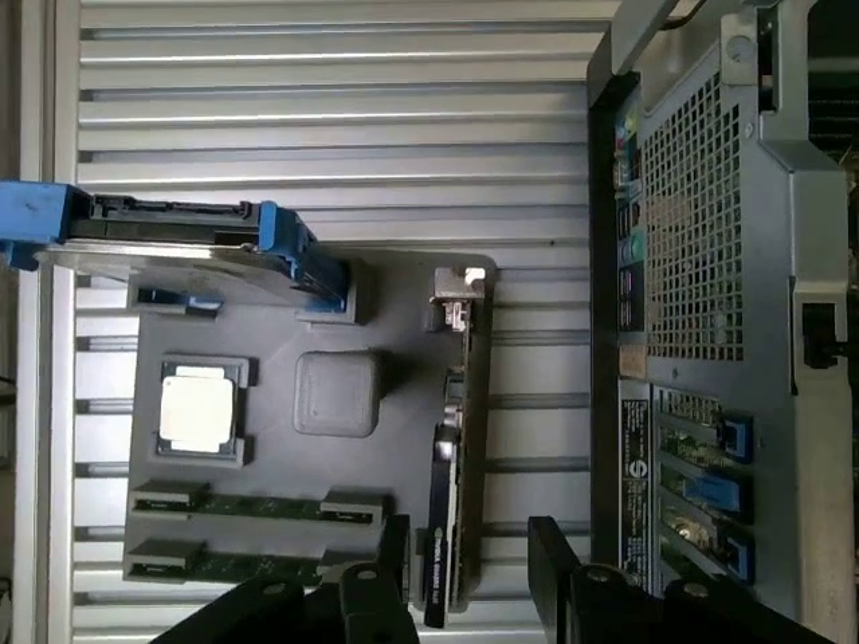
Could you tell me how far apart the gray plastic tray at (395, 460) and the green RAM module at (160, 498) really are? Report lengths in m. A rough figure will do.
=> 0.14 m
